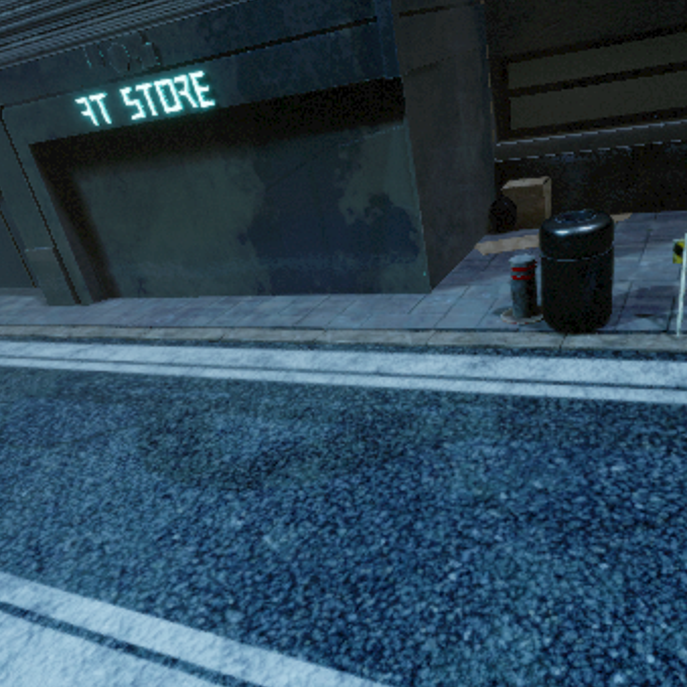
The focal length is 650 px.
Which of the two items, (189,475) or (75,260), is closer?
(189,475)

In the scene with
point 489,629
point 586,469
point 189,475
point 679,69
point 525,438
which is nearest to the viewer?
point 489,629

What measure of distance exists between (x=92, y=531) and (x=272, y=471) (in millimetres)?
1316

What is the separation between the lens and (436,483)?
4155 millimetres

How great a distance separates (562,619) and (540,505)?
89cm

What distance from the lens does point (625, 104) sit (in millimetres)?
8695

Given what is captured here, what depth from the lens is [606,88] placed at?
8.73 m

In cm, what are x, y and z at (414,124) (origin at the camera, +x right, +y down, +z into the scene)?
(72, -211, 687)

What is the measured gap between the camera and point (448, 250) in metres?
7.83

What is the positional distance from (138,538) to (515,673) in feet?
8.69

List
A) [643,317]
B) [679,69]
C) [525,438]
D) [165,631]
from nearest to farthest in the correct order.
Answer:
[165,631]
[525,438]
[643,317]
[679,69]

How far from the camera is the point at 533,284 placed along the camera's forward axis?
607 cm

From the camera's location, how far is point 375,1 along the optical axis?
19.7 feet

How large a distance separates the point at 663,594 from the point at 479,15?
7.44 metres

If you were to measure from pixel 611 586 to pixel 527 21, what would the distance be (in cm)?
737

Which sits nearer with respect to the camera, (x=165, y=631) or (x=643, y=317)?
(x=165, y=631)

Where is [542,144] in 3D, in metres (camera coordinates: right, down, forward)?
(2.60, -2.50, 8.87)

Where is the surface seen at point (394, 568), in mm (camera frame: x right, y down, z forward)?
(289, 1280, 3496)

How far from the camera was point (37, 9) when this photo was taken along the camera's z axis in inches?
312

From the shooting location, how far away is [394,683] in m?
2.79

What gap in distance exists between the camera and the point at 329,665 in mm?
2958

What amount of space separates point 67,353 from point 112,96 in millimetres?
2998

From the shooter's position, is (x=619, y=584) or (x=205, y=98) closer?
(x=619, y=584)
